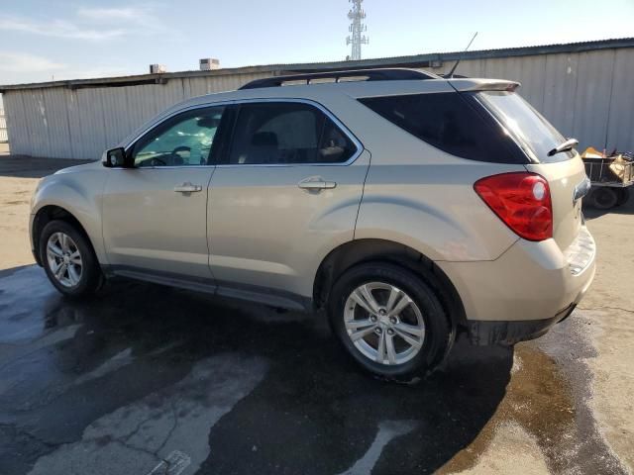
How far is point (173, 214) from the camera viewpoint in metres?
3.96

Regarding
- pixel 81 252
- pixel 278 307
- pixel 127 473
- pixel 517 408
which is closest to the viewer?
pixel 127 473

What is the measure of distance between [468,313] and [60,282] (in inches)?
151

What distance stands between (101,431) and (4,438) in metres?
0.51

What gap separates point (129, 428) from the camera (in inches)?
111

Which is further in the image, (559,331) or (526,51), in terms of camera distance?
(526,51)

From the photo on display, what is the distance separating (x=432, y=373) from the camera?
328 centimetres

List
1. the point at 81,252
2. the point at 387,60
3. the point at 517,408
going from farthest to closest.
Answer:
1. the point at 387,60
2. the point at 81,252
3. the point at 517,408

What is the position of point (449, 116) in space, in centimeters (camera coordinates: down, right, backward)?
(-71, 77, -297)

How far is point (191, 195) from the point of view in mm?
3832

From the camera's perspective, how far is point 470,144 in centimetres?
288

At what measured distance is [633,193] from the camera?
10617 mm

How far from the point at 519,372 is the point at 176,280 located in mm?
2672

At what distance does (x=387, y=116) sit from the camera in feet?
10.3

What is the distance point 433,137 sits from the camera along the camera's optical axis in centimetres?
299

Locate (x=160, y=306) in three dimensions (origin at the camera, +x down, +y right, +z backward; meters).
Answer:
(0.63, -1.44, -4.70)

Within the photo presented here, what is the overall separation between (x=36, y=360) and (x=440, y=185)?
306 cm

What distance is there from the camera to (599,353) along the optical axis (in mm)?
3635

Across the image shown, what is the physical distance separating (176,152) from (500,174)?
8.31 feet

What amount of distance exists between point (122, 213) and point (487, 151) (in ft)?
9.75

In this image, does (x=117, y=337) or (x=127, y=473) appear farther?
(x=117, y=337)

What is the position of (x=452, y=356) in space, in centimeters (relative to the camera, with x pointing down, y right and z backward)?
(84, 96, -361)

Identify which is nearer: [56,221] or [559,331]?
[559,331]
